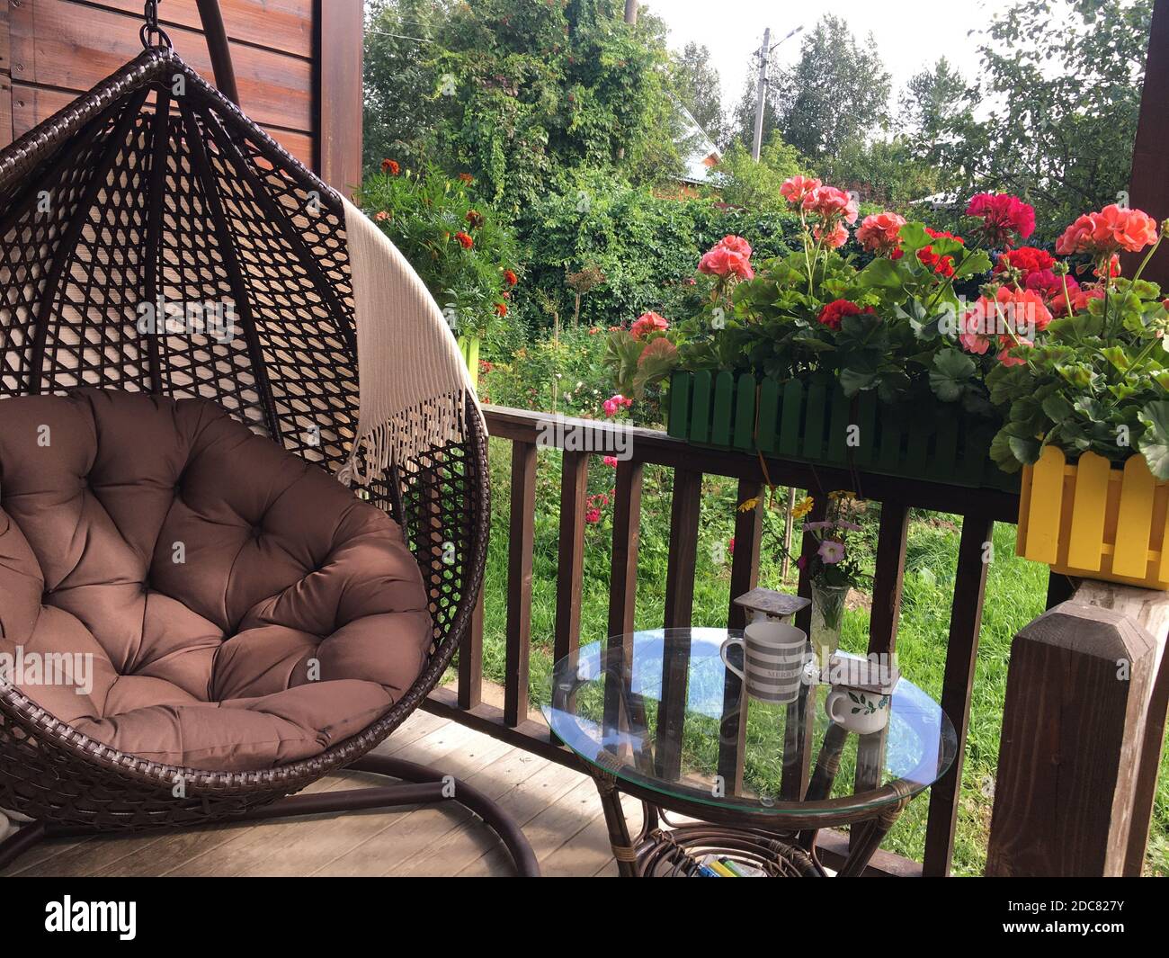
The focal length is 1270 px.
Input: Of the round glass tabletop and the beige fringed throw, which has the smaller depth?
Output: The round glass tabletop.
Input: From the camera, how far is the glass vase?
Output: ~2.0m.
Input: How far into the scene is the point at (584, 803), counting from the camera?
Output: ~2.6m.
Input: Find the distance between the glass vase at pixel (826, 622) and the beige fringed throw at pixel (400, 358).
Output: ~0.9m.
